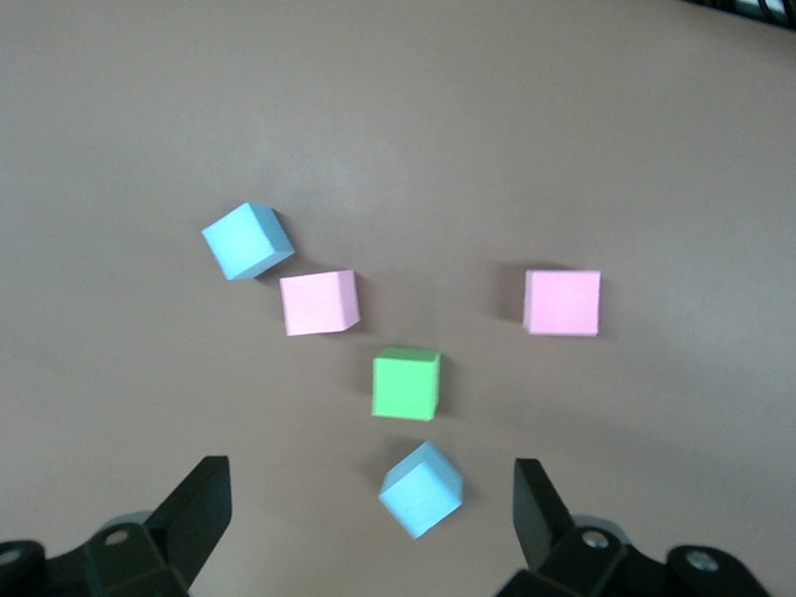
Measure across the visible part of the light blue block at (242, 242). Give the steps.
Real size ≈ 7.7 cm
Edges: (215, 258), (278, 224)
Size in pixels = √((278 - 215)² + (258 - 224)²) = 72 px
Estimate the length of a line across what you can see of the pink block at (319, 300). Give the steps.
Real size ≈ 6.1 cm
Edges: (316, 273), (324, 332)
Size in pixels = √((324 - 316)² + (332 - 273)²) = 60 px
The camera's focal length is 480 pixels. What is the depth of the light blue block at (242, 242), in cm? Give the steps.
Depth = focal length · real size / size in pixels = 480 · 7.7 / 72 = 51.3 cm
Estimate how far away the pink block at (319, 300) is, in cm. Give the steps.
Depth = focal length · real size / size in pixels = 480 · 6.1 / 60 = 48.8 cm
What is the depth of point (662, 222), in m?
0.492
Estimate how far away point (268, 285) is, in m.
0.563
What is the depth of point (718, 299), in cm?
49.2
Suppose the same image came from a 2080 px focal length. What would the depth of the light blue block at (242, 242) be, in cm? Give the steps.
Depth = focal length · real size / size in pixels = 2080 · 7.7 / 72 = 222.4 cm
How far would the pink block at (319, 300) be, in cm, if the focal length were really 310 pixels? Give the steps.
Depth = focal length · real size / size in pixels = 310 · 6.1 / 60 = 31.5 cm
